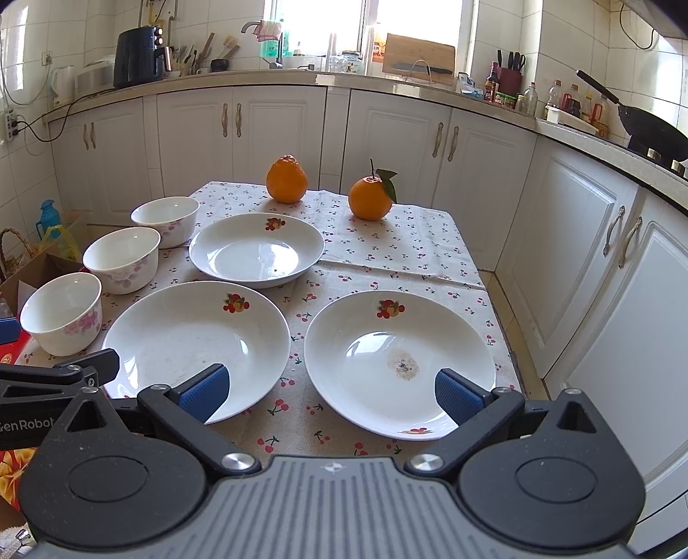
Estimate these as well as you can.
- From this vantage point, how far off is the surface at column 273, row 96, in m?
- About 1.022 m
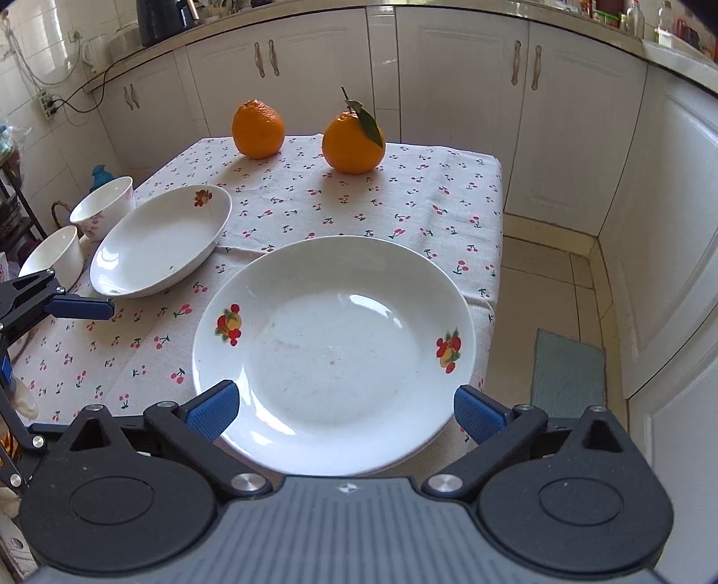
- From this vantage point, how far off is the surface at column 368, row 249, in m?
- About 0.254 m
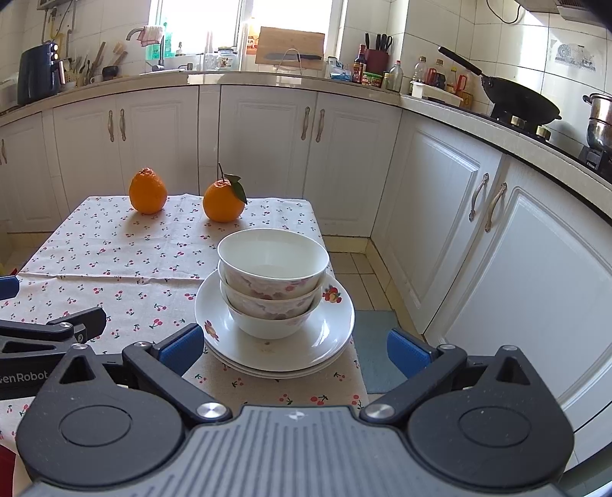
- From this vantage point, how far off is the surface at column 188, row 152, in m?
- About 1.060 m
